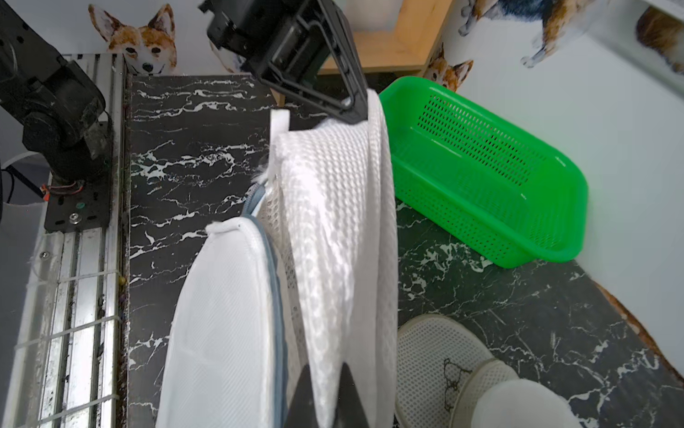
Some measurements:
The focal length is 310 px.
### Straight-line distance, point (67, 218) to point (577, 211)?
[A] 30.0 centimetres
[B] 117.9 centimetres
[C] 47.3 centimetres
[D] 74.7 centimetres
[D]

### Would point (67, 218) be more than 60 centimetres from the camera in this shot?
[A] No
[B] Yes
[A]

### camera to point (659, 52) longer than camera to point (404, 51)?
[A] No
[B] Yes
[A]

